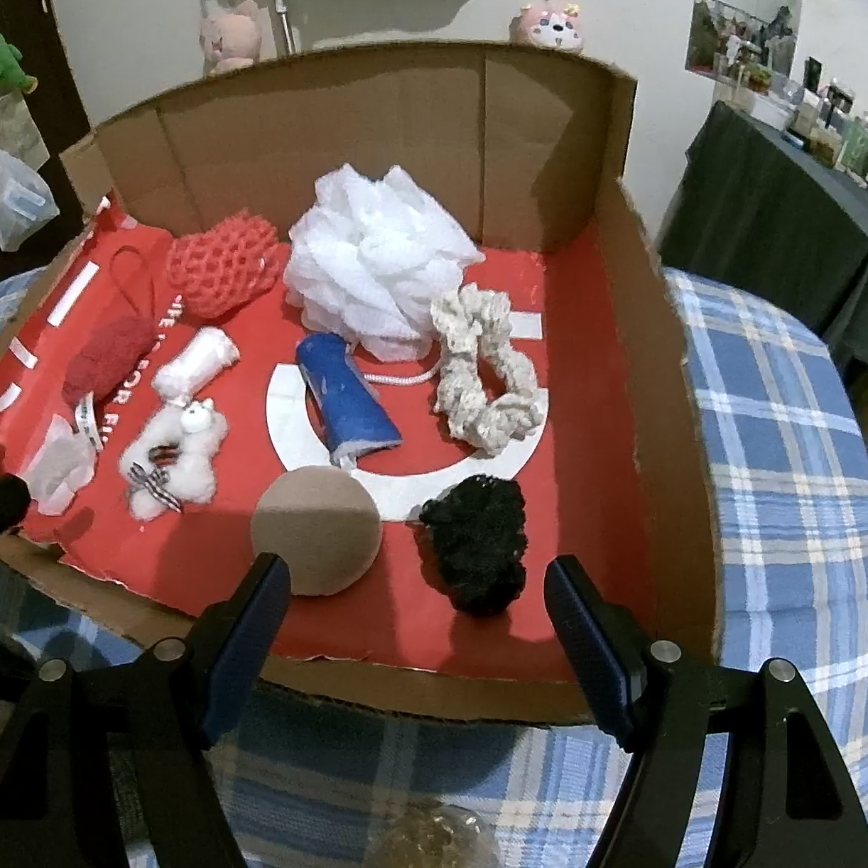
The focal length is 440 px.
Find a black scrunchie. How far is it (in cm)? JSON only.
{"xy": [478, 538], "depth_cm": 13.8}
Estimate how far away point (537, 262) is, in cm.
25.5
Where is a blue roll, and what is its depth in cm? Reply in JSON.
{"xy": [350, 399], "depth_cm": 18.4}
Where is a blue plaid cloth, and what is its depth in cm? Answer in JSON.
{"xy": [787, 491], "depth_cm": 16.4}
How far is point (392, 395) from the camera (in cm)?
20.6
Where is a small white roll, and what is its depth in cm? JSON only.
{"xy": [197, 364], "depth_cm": 20.0}
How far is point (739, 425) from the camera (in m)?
0.188
